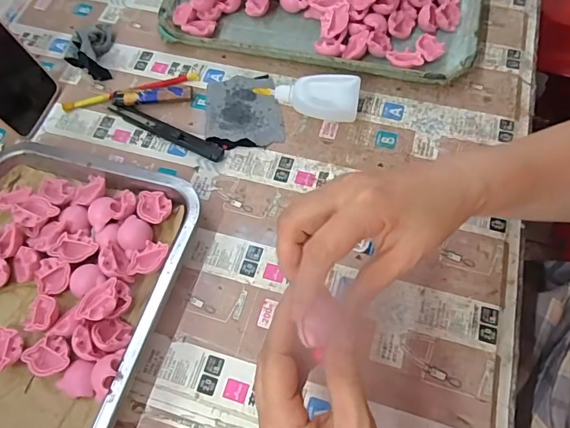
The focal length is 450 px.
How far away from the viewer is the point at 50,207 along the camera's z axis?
382 mm

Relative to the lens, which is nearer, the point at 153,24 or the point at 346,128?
the point at 346,128

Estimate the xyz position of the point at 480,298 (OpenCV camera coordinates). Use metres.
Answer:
(0.154, 0.066, 0.362)

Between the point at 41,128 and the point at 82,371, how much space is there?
0.260 m

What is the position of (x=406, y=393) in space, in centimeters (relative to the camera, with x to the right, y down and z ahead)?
(8.8, 13.0, 33.0)

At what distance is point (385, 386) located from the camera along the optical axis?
332 millimetres

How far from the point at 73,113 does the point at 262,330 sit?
302 mm

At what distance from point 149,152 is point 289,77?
16.6 centimetres

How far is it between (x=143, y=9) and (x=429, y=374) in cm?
49.8

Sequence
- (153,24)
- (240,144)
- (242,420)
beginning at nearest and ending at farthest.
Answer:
(242,420)
(240,144)
(153,24)

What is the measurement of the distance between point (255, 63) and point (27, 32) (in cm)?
27.6

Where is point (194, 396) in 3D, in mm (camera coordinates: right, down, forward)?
(-67, 135, 333)

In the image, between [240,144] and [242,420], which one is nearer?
[242,420]

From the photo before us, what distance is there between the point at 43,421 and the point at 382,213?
28.2 centimetres

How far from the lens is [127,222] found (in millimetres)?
378

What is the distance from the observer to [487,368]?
1.105 feet

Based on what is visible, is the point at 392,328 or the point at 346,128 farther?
the point at 346,128

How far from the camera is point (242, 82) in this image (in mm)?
468

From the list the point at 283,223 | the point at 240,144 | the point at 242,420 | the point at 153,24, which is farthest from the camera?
the point at 153,24

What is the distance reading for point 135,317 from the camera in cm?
35.3

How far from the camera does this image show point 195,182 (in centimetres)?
42.4

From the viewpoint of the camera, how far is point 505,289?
36.9 cm

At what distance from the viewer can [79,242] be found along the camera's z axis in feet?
1.227
